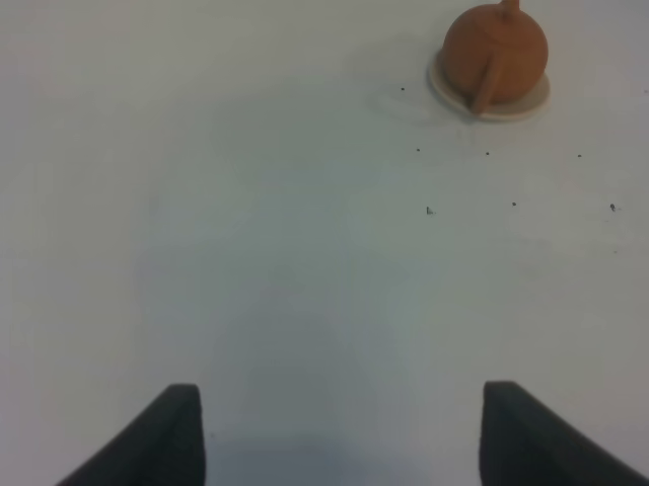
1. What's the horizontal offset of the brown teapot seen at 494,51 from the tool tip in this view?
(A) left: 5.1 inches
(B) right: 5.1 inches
(B)
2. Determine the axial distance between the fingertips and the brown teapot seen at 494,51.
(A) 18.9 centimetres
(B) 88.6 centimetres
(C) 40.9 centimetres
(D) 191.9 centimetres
(C)
